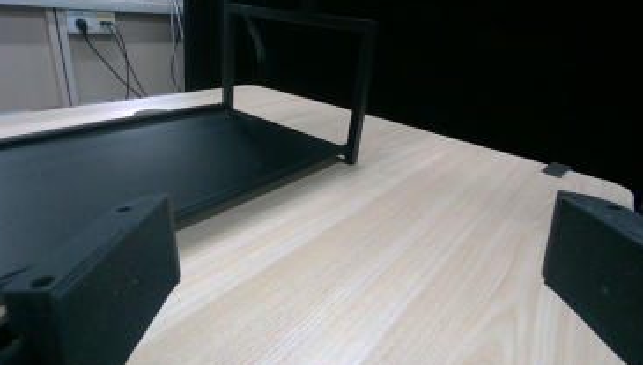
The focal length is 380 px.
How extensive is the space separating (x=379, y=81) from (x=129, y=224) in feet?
3.88

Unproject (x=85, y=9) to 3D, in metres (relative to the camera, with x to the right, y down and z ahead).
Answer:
(-0.868, -0.636, 1.407)

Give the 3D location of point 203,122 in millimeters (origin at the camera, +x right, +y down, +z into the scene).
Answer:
(-131, -67, 428)

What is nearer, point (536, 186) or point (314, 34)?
point (536, 186)

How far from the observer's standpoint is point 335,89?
50.93 inches

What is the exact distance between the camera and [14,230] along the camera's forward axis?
0.22 meters

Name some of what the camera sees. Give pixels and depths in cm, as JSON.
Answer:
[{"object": "rack", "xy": [221, 150], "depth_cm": 35.8}]

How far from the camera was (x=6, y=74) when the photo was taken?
4.293ft

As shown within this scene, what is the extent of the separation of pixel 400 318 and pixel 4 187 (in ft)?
0.90

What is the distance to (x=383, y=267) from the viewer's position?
0.750 ft

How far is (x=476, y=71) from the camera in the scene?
1.02 meters

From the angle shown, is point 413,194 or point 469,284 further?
point 413,194

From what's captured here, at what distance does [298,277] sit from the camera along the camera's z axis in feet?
0.70

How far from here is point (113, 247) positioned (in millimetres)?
68

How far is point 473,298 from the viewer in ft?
0.69

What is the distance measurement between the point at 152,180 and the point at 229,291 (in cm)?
13.9

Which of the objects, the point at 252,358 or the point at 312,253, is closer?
the point at 252,358

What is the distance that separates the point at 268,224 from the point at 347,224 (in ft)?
0.18
